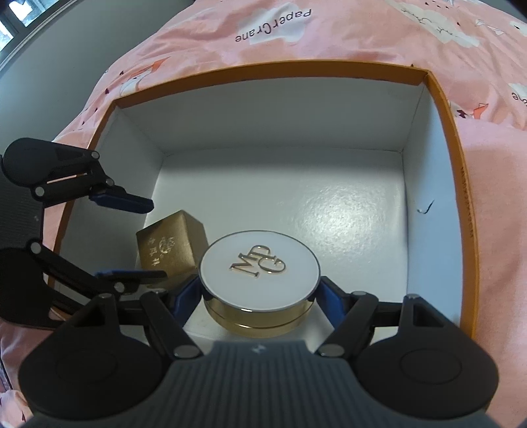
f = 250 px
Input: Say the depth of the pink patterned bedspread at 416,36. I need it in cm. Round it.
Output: roughly 26 centimetres
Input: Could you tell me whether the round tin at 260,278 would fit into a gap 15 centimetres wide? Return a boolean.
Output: true
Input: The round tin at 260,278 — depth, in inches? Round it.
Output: roughly 5 inches
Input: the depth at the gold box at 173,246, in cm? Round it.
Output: roughly 20 centimetres
